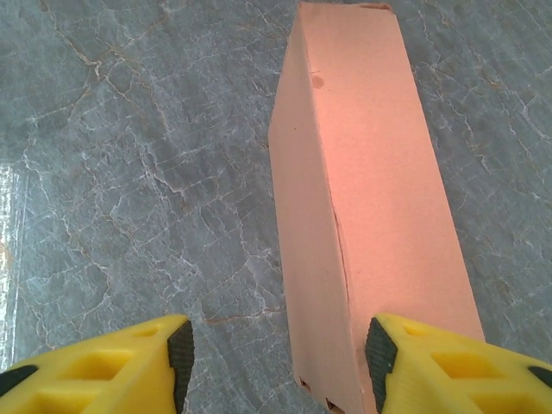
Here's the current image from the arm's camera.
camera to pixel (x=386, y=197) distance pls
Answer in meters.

Approximately 0.112 meters.

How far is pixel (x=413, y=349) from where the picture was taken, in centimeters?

Approximately 7.0 centimeters.

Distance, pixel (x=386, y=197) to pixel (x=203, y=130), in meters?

Approximately 0.144 meters.

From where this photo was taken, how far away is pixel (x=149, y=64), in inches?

Approximately 9.0 inches.

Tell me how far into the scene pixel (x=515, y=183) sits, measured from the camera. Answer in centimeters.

Approximately 24.3 centimeters.

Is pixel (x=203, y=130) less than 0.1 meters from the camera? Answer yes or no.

No.

